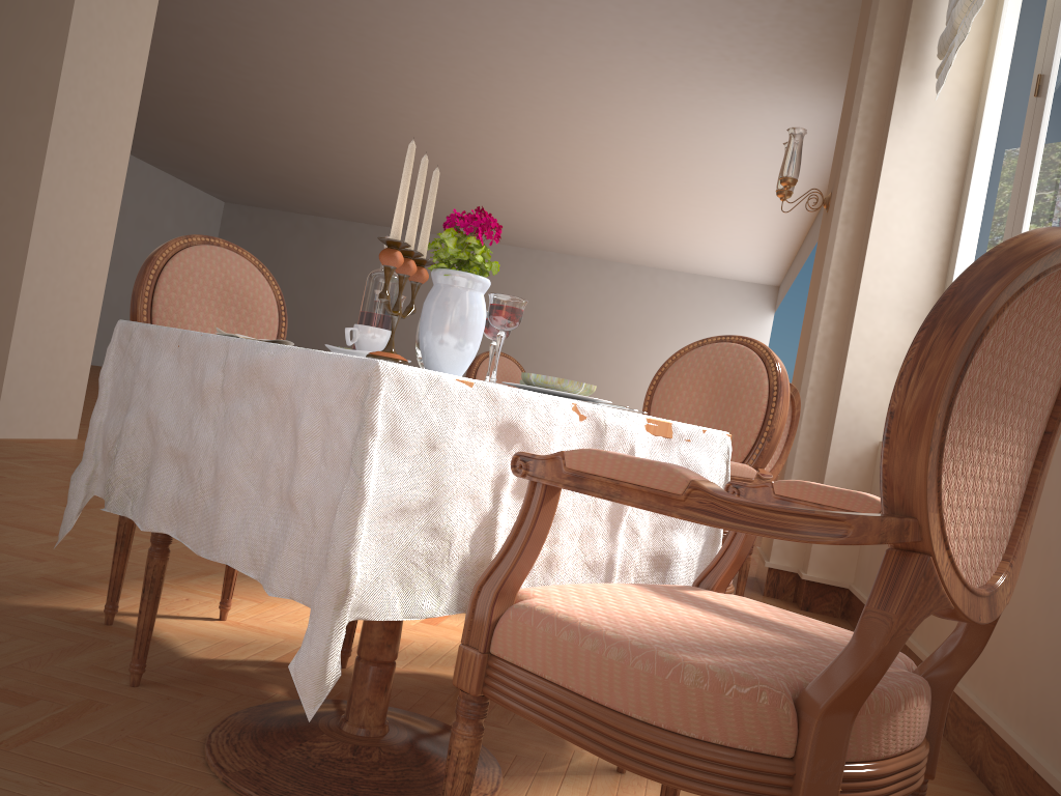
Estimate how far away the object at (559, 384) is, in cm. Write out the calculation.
Endpoints: (521, 377), (595, 391)
Physical span ≈ 11.5 cm
Span in pixels = √((595 - 521)² + (391 - 377)²) = 75 px
Focal length ≈ 920 px
Depth = focal length × physical span / span in pixels = 920 × 11.5 / 75 = 141.1 cm
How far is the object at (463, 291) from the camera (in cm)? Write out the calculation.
Endpoints: (478, 206), (452, 374)
Physical span ≈ 28.7 cm
Span in pixels = √((478 - 452)² + (374 - 206)²) = 170 px
Depth = focal length × physical span / span in pixels = 920 × 28.7 / 170 = 155.3 cm
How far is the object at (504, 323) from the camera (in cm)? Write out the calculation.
Endpoints: (508, 295), (487, 381)
Physical span ≈ 13.5 cm
Span in pixels = √((508 - 487)² + (381 - 295)²) = 89 px
Depth = focal length × physical span / span in pixels = 920 × 13.5 / 89 = 139.6 cm
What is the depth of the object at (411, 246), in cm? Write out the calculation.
Endpoints: (414, 143), (390, 361)
Physical span ≈ 32.6 cm
Span in pixels = √((414 - 390)² + (361 - 143)²) = 219 px
Depth = focal length × physical span / span in pixels = 920 × 32.6 / 219 = 136.9 cm
